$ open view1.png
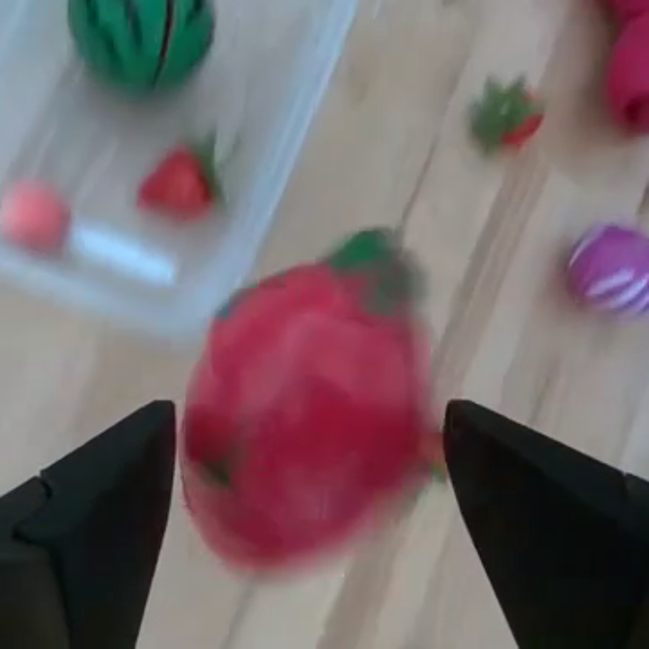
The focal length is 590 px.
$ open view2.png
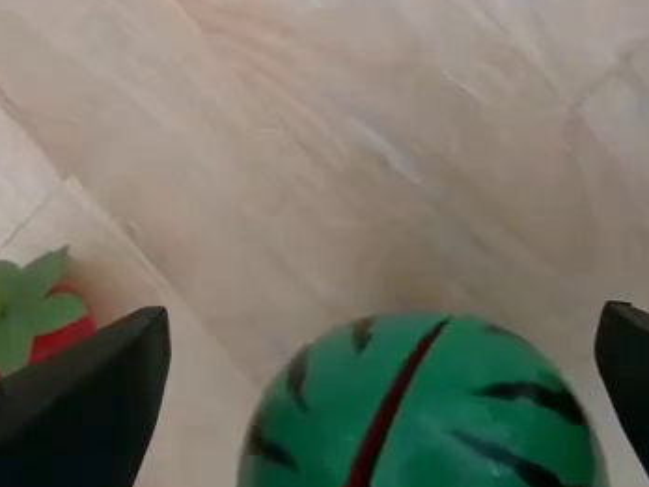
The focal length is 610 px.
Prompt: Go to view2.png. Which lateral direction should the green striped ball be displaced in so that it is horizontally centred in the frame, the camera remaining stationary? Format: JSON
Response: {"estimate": "left"}

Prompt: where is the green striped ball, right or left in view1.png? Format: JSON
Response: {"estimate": "left"}

